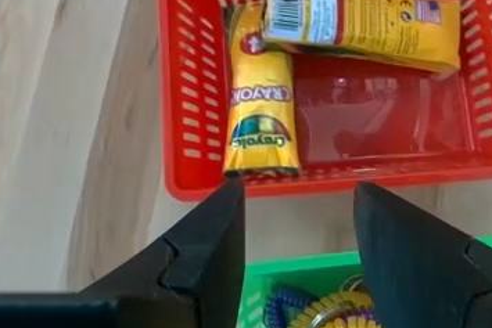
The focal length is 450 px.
### How far does the red basket at pixel column 379, row 123 sit to either side of the jaws (inches)? A rough figure will do.
2 inches right

